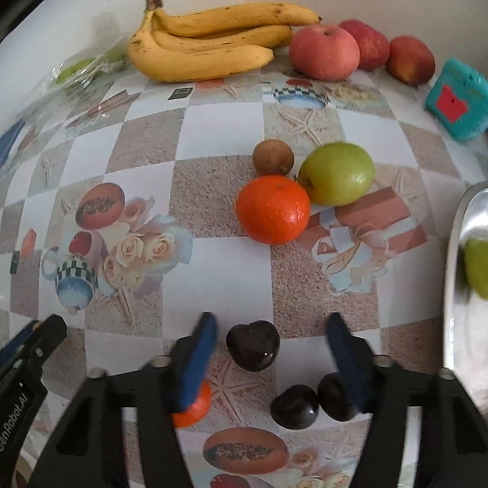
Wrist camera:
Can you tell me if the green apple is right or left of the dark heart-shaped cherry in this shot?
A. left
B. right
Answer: B. right
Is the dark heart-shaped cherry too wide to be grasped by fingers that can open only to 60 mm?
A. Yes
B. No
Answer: B. No
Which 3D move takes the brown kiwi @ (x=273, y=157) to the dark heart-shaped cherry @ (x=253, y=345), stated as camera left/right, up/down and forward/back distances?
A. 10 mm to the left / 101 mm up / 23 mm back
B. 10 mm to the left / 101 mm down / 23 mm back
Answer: B. 10 mm to the left / 101 mm down / 23 mm back
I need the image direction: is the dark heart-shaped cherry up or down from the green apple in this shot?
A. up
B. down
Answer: B. down
